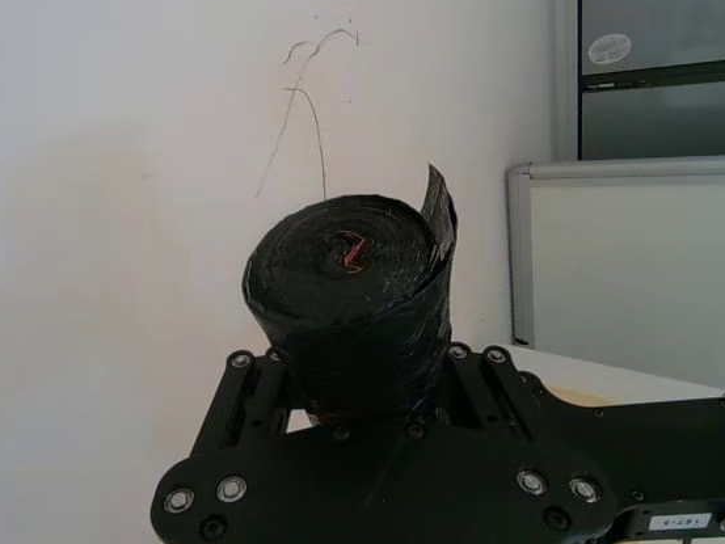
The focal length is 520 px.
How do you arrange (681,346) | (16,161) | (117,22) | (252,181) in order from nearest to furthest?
(16,161) < (117,22) < (252,181) < (681,346)

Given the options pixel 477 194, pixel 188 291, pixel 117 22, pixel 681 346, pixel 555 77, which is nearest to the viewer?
pixel 117 22

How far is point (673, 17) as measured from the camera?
2.849ft

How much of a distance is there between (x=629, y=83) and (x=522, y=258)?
403mm

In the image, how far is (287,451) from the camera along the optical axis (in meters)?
0.111

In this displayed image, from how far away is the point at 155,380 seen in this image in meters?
0.321

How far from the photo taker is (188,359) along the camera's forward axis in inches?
13.39

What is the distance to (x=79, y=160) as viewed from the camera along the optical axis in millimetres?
265

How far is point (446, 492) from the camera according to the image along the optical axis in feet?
0.332

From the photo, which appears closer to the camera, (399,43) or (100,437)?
(100,437)

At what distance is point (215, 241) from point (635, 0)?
900 millimetres

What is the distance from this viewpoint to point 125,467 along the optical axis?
12.24 inches

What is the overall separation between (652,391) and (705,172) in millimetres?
296

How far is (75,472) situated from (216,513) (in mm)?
238

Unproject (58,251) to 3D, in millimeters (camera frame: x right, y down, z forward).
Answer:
(-157, -11, 262)

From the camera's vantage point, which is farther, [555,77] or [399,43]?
[555,77]

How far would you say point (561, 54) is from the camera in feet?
3.061

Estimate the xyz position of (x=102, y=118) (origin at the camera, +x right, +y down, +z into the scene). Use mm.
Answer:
(-140, -83, 273)

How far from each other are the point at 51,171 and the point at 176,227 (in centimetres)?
8.0

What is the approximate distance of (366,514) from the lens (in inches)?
3.84

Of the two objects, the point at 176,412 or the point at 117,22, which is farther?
the point at 176,412

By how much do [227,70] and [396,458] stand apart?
0.303m

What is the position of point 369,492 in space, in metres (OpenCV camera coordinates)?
(0.001, 0.043, 0.102)
